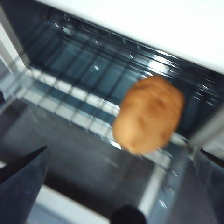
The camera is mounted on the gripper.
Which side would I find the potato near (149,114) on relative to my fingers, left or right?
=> Right.
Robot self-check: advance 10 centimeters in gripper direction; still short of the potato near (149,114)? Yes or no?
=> No.
